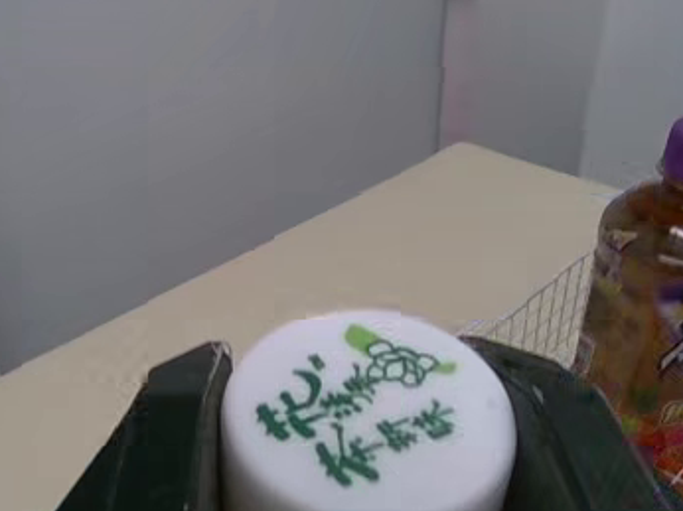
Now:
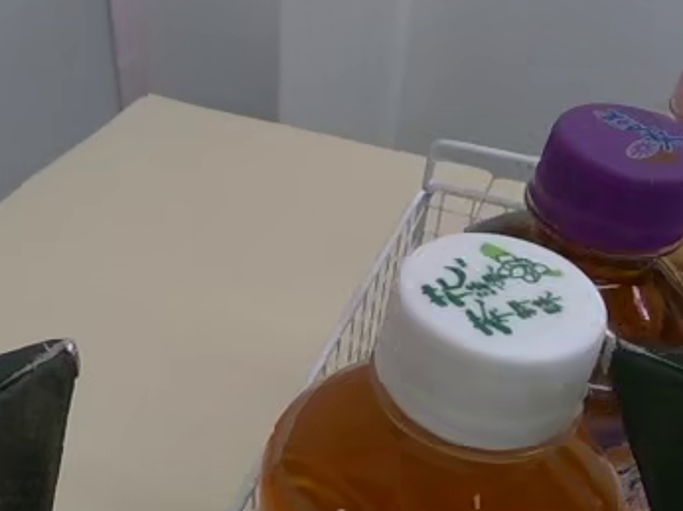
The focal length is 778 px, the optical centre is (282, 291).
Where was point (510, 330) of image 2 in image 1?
moved
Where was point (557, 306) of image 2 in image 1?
moved
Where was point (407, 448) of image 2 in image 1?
moved
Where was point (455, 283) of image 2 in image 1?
moved
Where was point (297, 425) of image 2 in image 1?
moved
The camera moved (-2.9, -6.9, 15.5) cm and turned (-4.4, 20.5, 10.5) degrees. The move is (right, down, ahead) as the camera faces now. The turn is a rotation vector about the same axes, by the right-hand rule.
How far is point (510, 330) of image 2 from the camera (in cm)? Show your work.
Same point in image 1: it moved, so can't triangulate
Depth ≈ 10.1 cm
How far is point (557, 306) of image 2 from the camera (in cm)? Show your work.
Same point in image 1: it moved, so can't triangulate
Depth ≈ 10.5 cm
